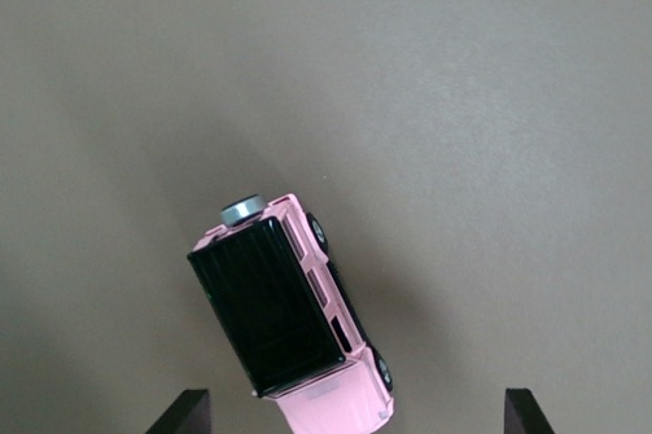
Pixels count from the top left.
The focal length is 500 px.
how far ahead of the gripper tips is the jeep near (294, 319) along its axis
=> approx. 5.6 cm
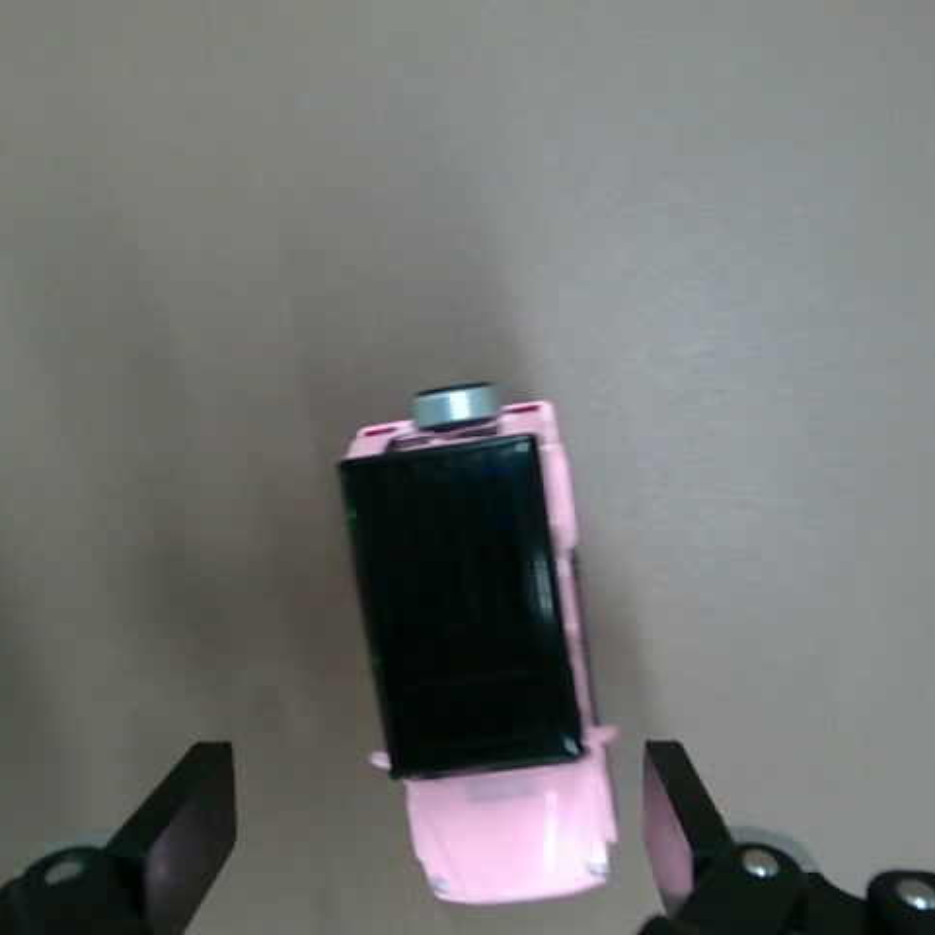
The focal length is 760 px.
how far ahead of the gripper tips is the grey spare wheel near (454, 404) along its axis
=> approx. 1.1 cm
